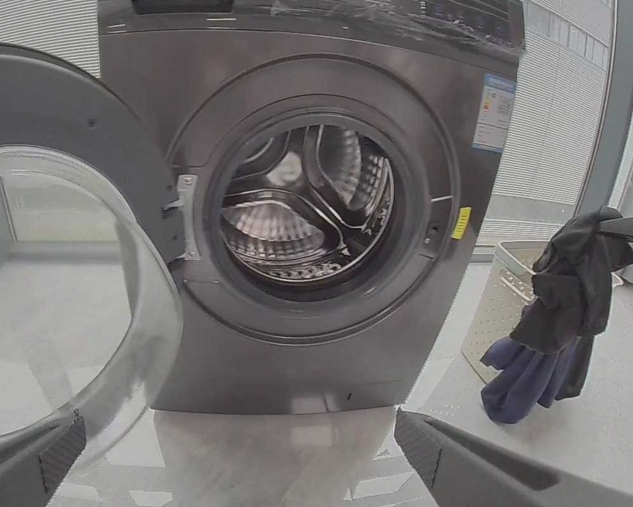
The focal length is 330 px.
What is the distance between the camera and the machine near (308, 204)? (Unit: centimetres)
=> 78.2 centimetres
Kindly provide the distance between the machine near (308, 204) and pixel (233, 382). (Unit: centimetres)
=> 43.4 centimetres
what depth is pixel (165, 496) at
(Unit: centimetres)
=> 47.6 centimetres
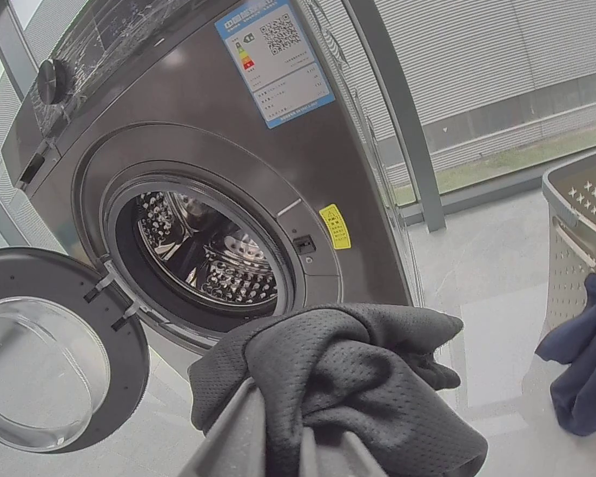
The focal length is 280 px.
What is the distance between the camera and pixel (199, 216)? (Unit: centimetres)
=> 73.5 centimetres
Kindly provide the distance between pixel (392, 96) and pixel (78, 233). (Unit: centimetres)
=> 87.2 centimetres
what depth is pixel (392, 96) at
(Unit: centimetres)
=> 76.6 centimetres
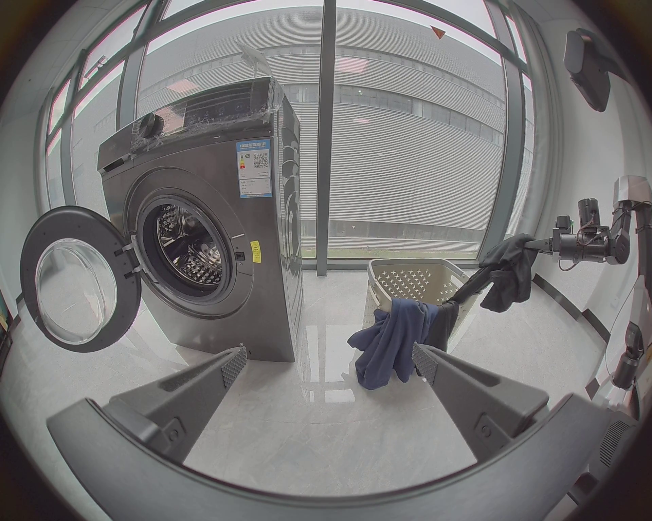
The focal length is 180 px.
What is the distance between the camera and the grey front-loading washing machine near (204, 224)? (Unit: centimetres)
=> 35.3 centimetres
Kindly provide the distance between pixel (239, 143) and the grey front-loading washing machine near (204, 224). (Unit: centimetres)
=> 19.6 centimetres
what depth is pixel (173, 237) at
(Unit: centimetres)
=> 61.3 centimetres
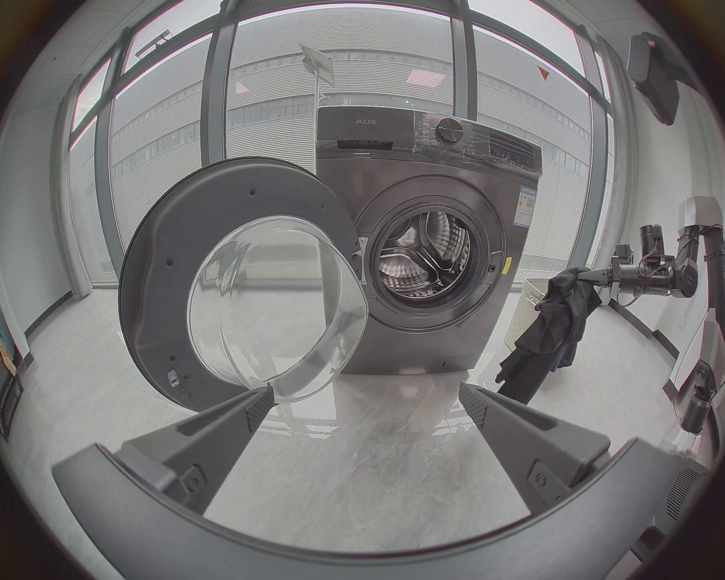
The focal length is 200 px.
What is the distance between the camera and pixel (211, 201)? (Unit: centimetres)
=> 17.8 centimetres
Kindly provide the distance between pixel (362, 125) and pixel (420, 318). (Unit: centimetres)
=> 54.0 centimetres
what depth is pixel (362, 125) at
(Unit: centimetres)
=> 34.4 centimetres
